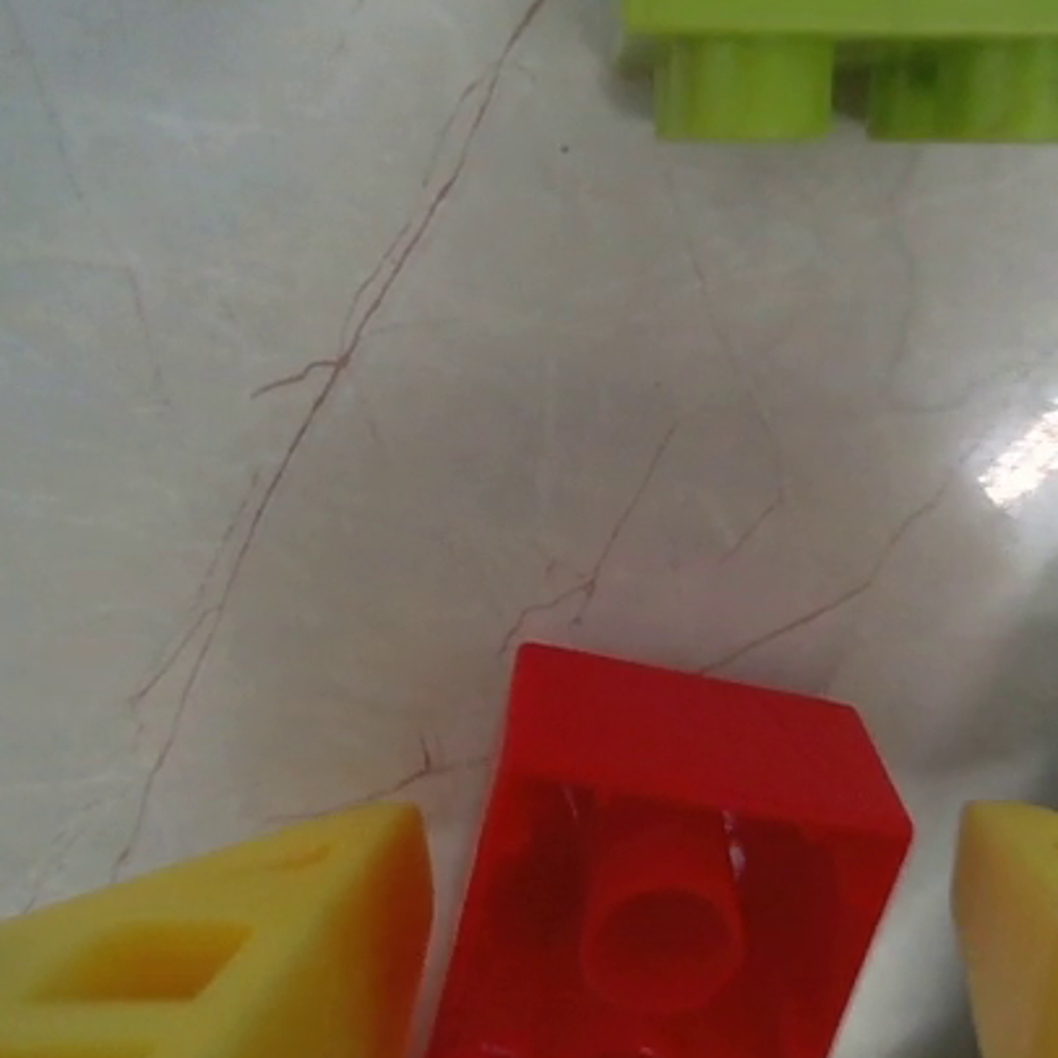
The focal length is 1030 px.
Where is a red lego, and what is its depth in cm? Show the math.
Pixel: (694, 837)
Endpoints: (476, 862), (865, 950)
Apparent size = √((865 - 476)² + (950 - 862)²) = 399 px
Real size ≈ 3.2 cm
Depth = focal length × real size / apparent size = 1030 × 3.2 / 399 = 8.3 cm
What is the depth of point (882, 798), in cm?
8.0
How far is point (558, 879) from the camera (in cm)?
8.1
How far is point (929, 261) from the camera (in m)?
0.088
